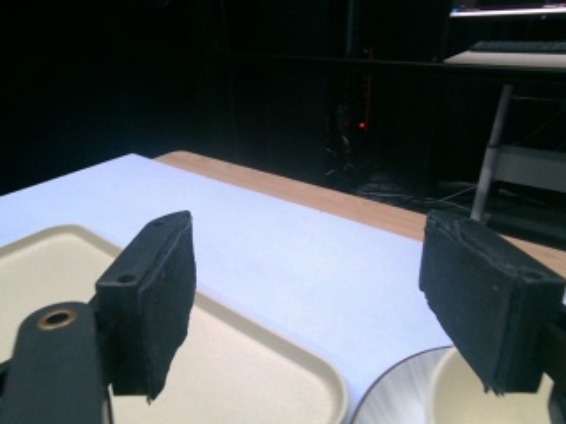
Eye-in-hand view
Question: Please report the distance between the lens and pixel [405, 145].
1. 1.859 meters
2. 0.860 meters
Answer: 1. 1.859 meters

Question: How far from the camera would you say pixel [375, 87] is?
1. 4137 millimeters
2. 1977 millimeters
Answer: 2. 1977 millimeters

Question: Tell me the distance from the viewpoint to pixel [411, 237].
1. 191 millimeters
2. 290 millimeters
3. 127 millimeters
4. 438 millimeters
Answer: 4. 438 millimeters

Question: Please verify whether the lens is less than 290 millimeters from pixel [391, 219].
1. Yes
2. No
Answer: 2. No

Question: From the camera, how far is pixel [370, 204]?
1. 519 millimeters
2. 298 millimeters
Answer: 1. 519 millimeters

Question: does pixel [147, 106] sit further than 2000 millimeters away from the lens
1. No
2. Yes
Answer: 1. No

